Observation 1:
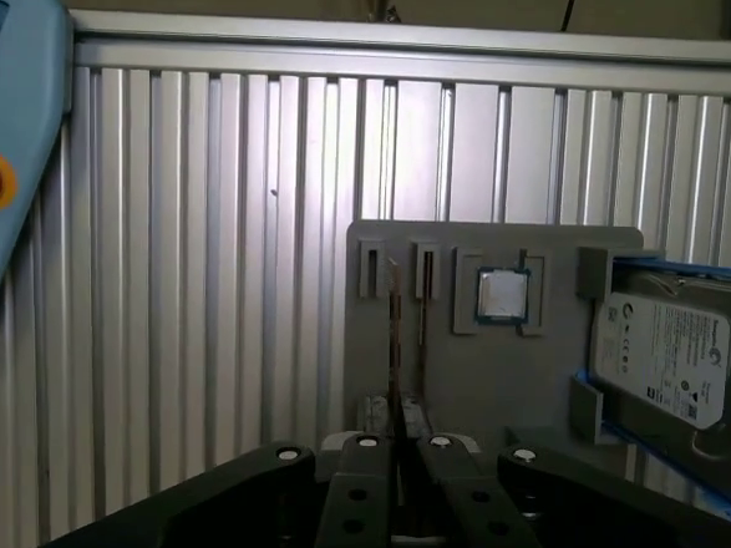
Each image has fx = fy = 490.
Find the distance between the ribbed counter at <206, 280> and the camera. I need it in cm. 33.9 cm
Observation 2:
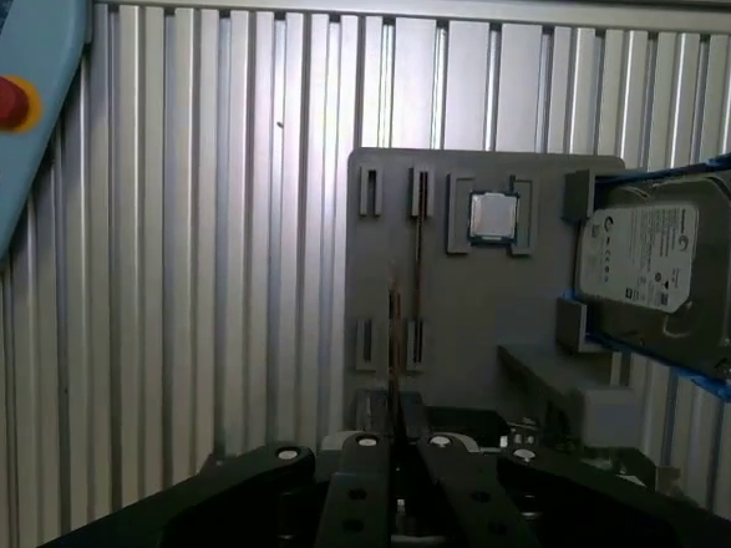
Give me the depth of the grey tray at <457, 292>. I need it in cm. 36.5 cm
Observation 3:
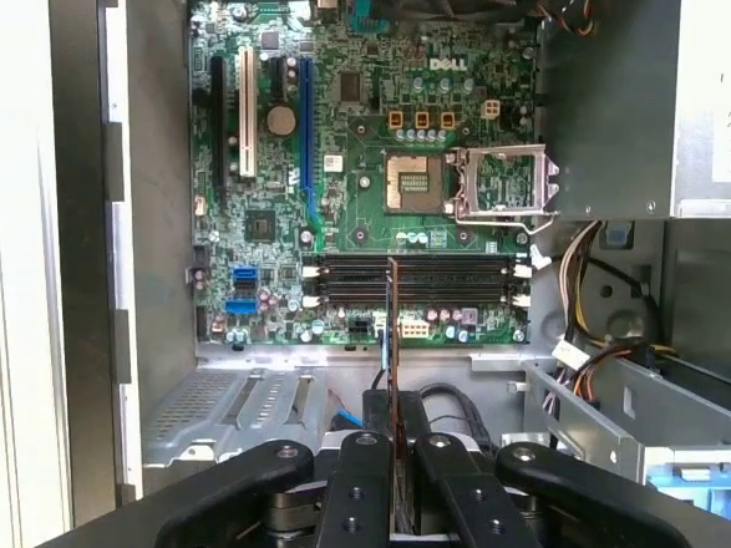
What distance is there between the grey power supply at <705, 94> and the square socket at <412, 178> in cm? 18.1 cm
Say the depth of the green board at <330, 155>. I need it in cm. 35.3 cm
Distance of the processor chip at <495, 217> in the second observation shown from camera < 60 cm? yes
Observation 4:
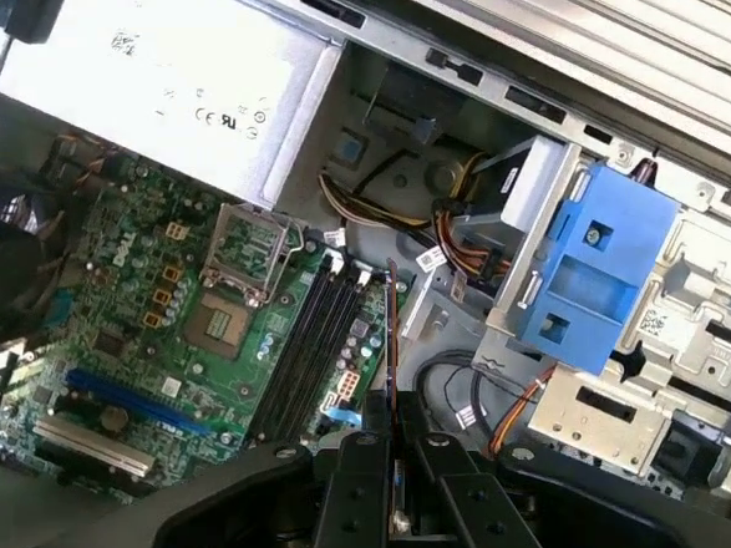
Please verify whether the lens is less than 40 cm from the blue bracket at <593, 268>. yes
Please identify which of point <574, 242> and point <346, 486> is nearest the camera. point <346, 486>
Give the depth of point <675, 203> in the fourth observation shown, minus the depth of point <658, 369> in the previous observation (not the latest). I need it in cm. -10.1 cm
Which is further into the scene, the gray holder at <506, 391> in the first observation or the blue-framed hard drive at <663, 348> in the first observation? the gray holder
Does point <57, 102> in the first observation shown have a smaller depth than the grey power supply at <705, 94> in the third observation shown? no
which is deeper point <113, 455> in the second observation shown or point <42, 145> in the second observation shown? point <113, 455> in the second observation shown
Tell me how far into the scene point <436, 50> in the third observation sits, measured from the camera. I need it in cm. 34.9 cm
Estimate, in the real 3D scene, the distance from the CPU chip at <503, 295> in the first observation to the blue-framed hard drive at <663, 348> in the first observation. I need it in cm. 9.6 cm
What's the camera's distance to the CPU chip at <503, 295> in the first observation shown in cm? 32.8 cm
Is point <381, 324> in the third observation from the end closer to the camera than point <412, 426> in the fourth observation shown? no
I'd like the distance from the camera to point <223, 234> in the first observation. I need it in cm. 33.7 cm
